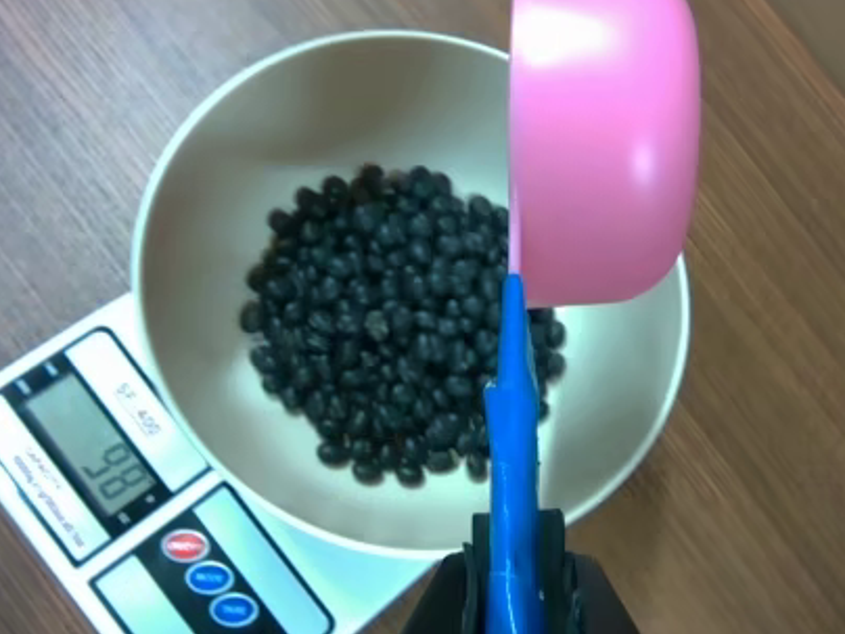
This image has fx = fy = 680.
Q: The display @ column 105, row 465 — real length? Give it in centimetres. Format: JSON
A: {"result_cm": 5.0}
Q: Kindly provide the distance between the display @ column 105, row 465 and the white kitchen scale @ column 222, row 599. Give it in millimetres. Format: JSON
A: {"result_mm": 63}
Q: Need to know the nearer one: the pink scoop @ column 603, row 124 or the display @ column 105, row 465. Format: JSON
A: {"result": "pink scoop"}
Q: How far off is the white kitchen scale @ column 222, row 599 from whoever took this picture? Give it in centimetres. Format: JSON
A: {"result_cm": 23.8}
